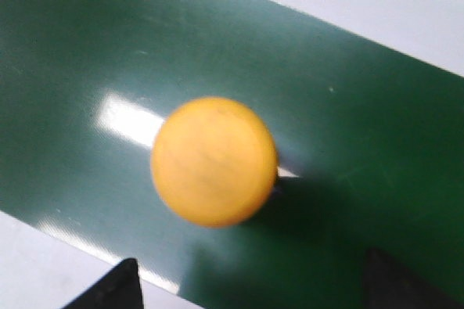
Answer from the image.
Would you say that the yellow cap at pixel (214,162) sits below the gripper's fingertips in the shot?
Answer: no
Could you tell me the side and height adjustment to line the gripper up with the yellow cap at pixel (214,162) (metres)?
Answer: left 0.011, then up 0.041
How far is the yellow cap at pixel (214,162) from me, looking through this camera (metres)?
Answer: 0.097
